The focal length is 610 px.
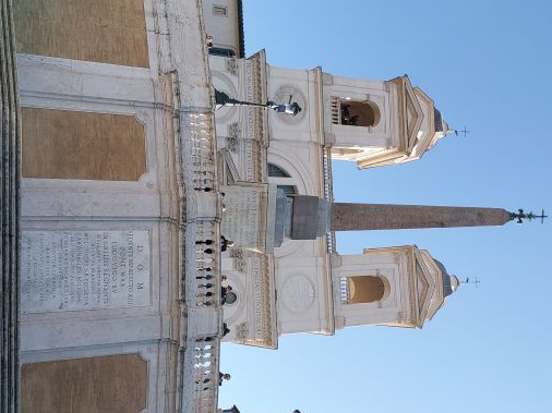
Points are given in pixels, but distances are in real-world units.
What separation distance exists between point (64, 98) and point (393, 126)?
41.2 ft

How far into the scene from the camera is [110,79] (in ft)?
37.0

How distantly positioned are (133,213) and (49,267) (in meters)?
1.75

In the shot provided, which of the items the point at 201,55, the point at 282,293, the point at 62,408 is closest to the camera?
the point at 62,408

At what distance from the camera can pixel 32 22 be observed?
424 inches

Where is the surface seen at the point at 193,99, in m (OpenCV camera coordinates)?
(-1.60, -2.07, 11.86)

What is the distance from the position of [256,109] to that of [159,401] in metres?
9.40

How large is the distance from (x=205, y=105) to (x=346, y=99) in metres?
9.24

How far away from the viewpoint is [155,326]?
432 inches

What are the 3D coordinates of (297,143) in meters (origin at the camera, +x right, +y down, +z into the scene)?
(0.64, -1.95, 18.97)

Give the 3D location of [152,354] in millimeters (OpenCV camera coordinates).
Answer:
(-2272, 2720, 11104)

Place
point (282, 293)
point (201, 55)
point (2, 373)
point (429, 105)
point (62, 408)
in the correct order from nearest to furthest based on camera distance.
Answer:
point (2, 373)
point (62, 408)
point (201, 55)
point (282, 293)
point (429, 105)

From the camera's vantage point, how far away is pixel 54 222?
407 inches

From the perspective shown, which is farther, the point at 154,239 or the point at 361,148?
the point at 361,148

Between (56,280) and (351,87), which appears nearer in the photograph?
(56,280)

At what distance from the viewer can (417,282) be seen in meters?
20.3

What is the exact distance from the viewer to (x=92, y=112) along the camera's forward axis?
11.0 meters

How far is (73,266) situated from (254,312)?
24.9ft

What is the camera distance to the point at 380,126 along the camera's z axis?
67.3 feet

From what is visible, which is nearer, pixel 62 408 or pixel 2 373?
pixel 2 373

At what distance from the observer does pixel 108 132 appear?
11.2 metres

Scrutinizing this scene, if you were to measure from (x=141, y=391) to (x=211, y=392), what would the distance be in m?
1.34

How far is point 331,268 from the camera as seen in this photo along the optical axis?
1890 cm
